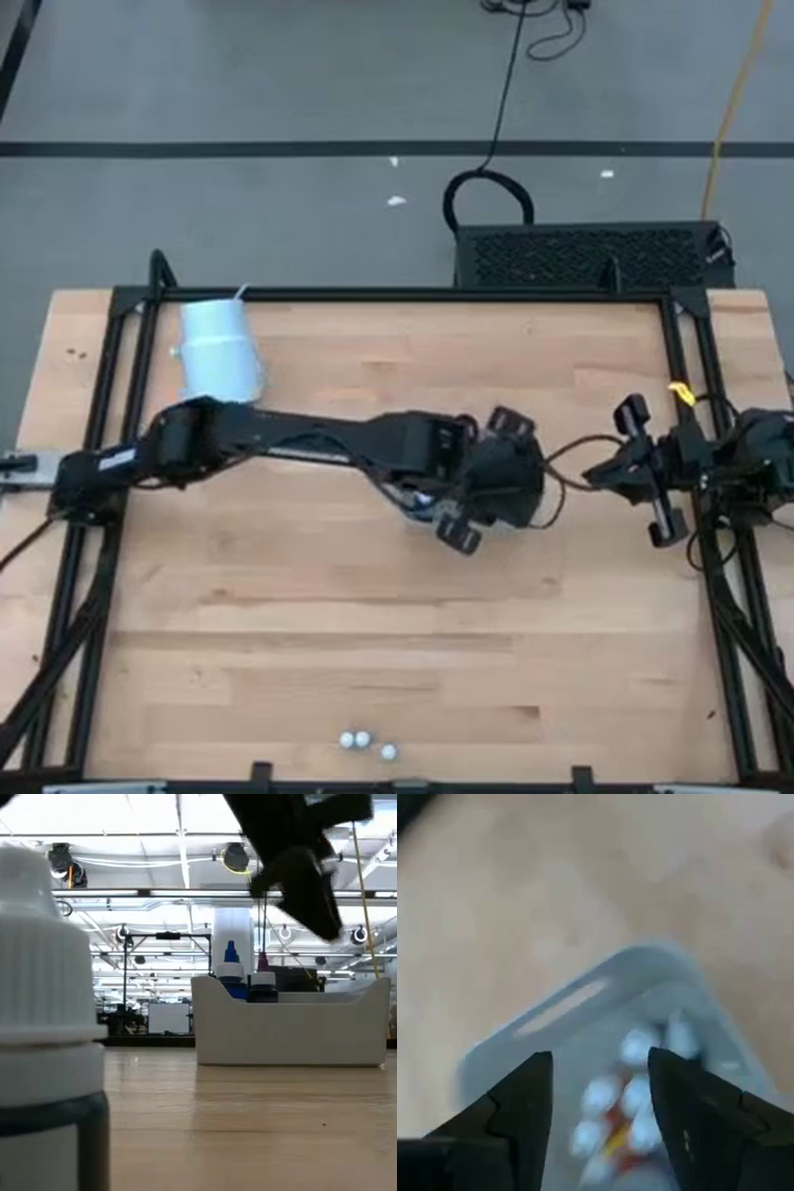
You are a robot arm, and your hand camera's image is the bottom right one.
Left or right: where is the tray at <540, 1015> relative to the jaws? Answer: left
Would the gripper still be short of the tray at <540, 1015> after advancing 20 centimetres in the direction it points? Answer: Nope
